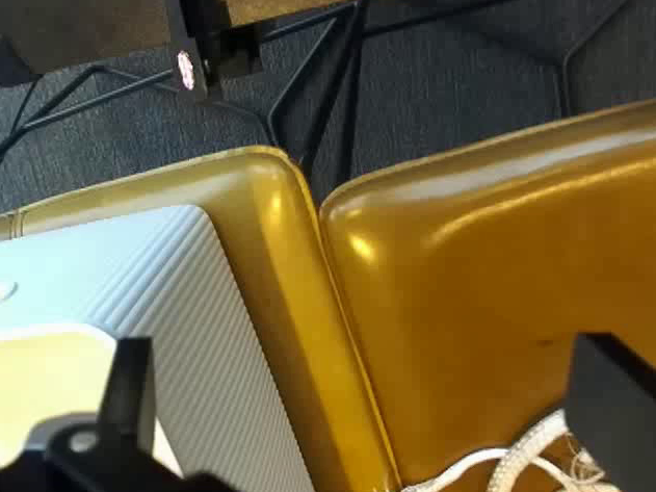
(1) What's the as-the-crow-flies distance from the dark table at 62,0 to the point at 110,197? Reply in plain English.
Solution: It's about 5.2 inches.
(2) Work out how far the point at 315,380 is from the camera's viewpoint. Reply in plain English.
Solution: Somewhere near 20.6 inches.
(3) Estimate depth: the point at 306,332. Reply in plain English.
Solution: The camera is 20.0 inches from the point at 306,332.
